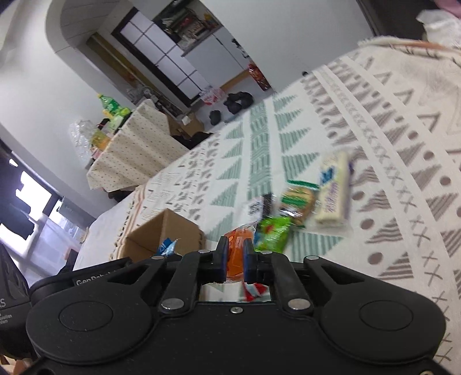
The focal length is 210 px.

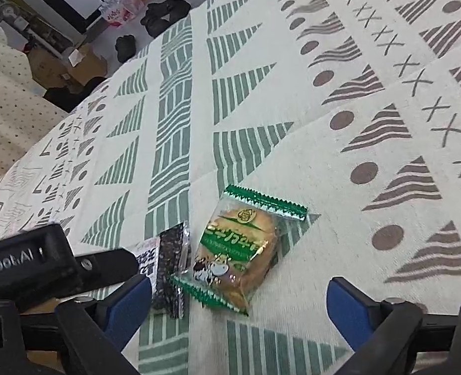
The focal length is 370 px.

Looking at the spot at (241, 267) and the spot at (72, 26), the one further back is the spot at (72, 26).
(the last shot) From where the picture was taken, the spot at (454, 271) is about 15cm away.
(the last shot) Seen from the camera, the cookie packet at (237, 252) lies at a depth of 22cm.
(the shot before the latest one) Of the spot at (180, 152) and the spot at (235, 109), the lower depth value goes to the spot at (180, 152).
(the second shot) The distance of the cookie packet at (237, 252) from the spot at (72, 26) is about 355cm.
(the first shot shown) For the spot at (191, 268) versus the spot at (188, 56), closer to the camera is the spot at (191, 268).
